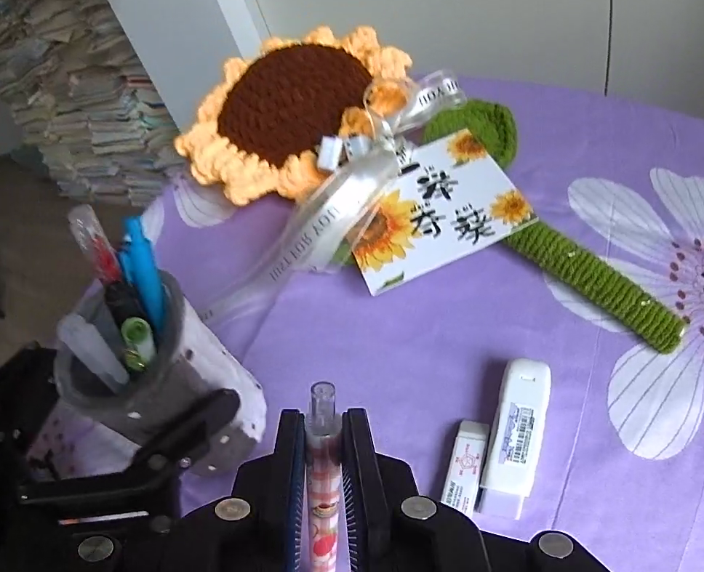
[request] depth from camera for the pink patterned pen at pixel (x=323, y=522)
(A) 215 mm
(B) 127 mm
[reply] B
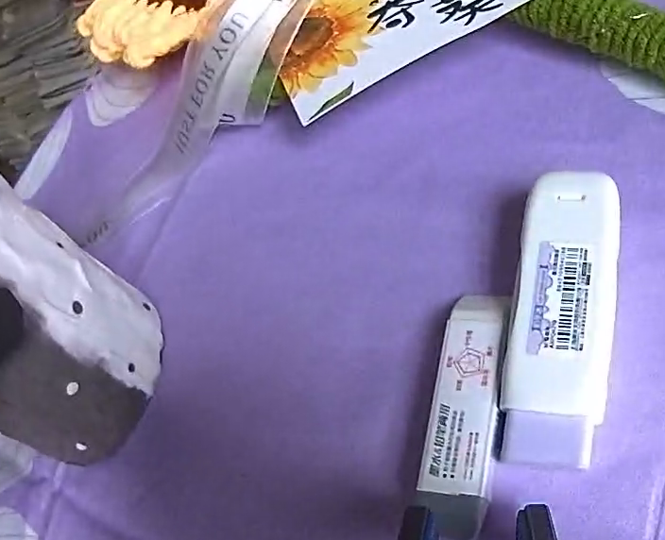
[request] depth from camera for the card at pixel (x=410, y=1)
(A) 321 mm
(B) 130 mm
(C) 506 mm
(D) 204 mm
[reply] D
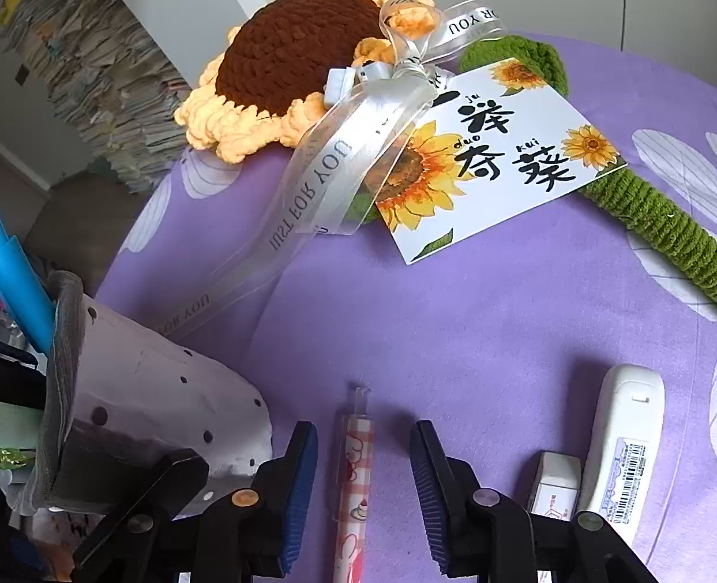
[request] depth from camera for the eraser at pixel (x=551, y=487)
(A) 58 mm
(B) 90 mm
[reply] B
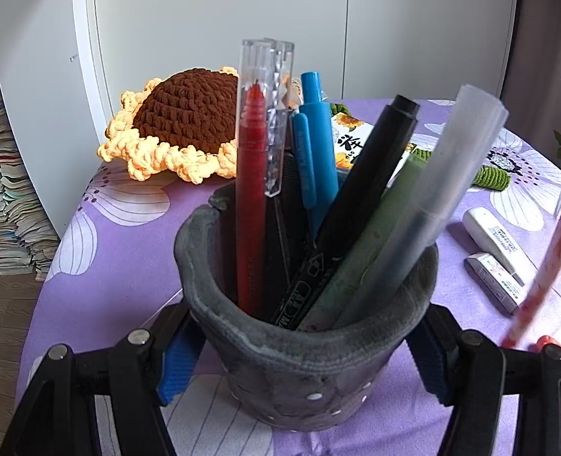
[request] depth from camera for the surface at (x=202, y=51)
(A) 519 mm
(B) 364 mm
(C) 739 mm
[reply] A
